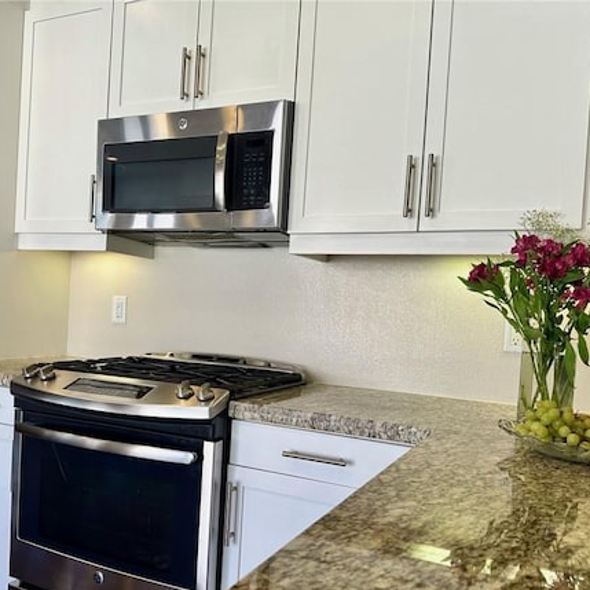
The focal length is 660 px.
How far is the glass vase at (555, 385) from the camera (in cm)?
141.3
